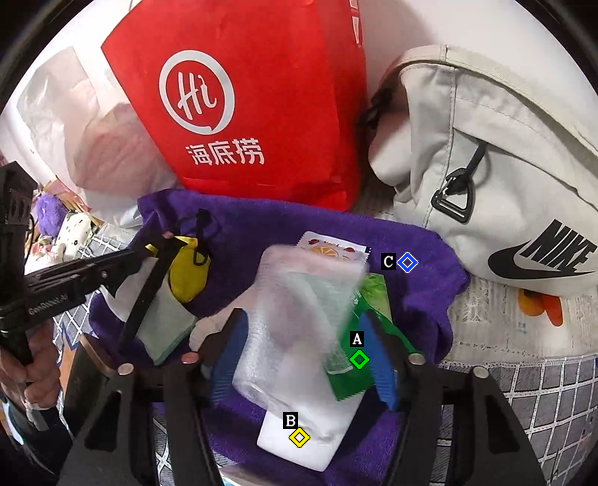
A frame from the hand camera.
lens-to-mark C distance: 16.6 centimetres
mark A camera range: 10.8 centimetres
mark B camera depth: 10.2 centimetres
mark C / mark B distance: 14.4 centimetres
